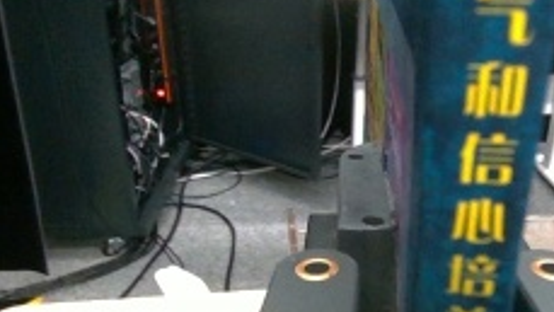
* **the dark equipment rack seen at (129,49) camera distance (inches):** 70.4
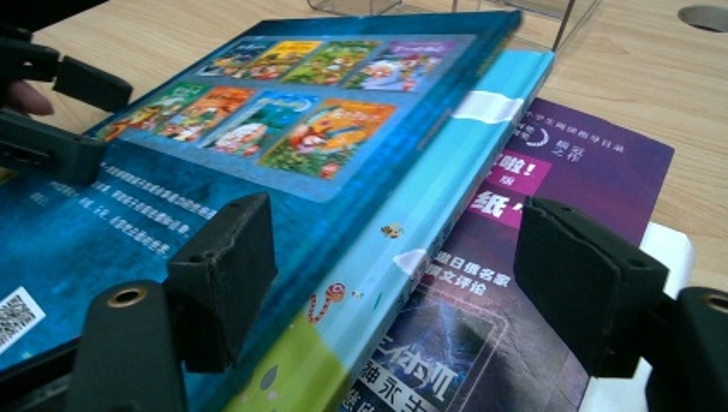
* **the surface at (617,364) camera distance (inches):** 2.8
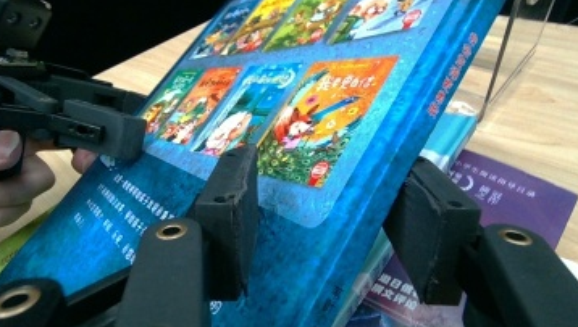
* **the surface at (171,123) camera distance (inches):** 8.0
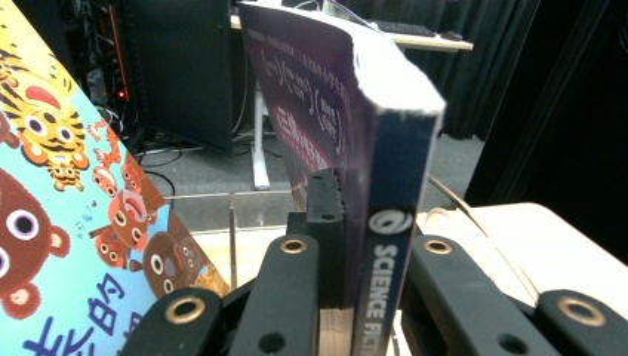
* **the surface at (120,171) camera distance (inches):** 7.3
